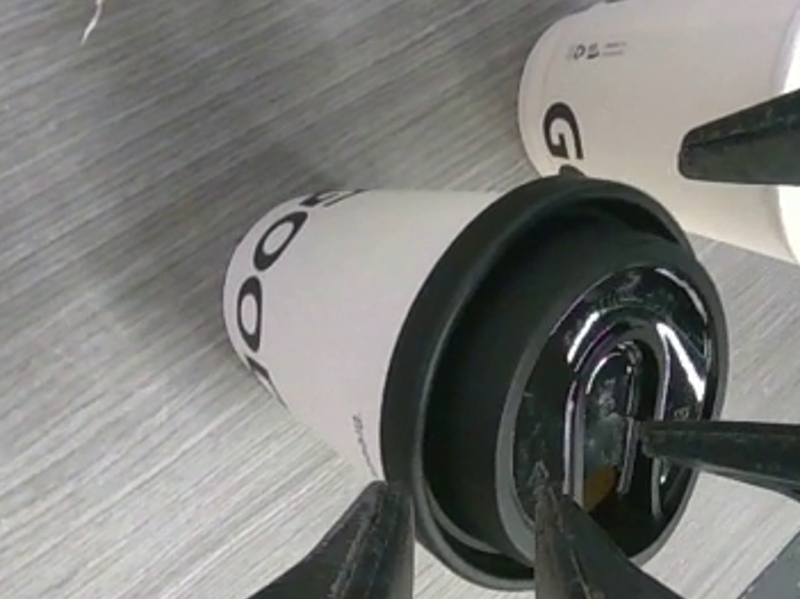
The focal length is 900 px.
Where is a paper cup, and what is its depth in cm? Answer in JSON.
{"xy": [475, 345], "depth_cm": 15.8}
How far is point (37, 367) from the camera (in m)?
0.223
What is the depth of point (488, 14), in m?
0.279
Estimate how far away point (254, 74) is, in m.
0.237
